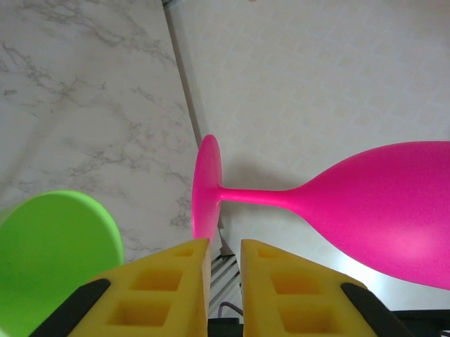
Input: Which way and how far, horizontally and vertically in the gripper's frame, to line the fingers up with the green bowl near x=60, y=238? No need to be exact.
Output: Move 11 centimetres to the left and 5 centimetres down.
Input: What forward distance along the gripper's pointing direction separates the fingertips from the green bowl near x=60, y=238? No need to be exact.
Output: It's 6 centimetres.
